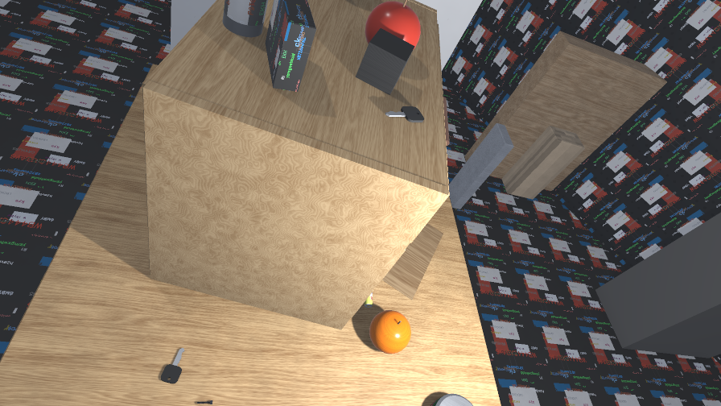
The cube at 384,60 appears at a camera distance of 49.1cm.
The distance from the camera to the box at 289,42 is 40.4cm.
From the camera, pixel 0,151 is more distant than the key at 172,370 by 110.7cm.
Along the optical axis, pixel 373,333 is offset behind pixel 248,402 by 9.1cm.
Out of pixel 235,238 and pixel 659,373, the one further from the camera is pixel 659,373.
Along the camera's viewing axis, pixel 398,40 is 51.2cm out.
